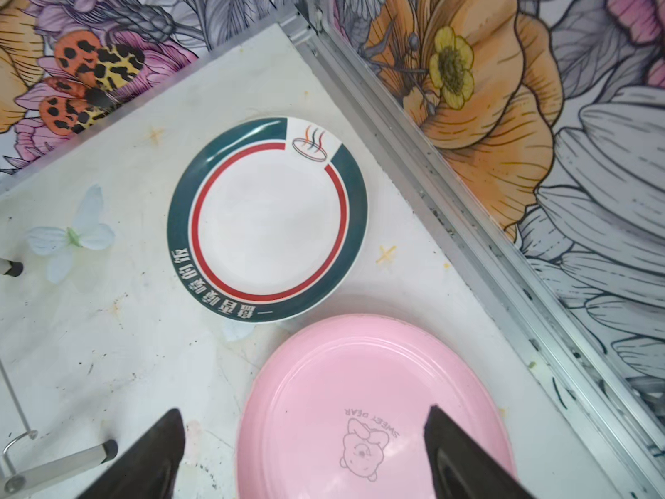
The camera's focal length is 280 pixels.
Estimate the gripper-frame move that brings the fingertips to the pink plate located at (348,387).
Shift 4 cm to the right, 11 cm down and 11 cm forward.
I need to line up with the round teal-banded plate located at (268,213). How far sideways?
4 cm to the left, roughly.
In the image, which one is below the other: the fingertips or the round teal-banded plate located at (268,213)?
The fingertips appear below the round teal-banded plate located at (268,213) in the image.
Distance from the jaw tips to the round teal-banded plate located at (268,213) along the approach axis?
Estimated 22 cm.
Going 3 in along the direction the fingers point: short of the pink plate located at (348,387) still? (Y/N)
Y
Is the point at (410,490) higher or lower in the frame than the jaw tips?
The point at (410,490) is lower in the frame.
